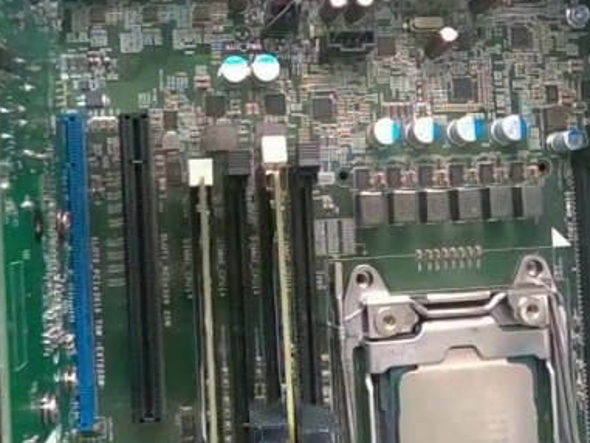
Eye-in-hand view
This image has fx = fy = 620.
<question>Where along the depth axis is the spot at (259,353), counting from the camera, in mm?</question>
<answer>186 millimeters</answer>
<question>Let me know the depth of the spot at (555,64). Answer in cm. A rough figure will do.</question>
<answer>21 centimeters</answer>
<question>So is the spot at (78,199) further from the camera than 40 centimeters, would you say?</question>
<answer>no</answer>
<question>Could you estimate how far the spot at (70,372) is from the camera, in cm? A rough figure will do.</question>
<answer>16 centimeters</answer>
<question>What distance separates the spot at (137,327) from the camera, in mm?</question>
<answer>179 millimeters</answer>
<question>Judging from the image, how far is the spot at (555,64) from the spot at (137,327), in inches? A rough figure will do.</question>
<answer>6 inches</answer>
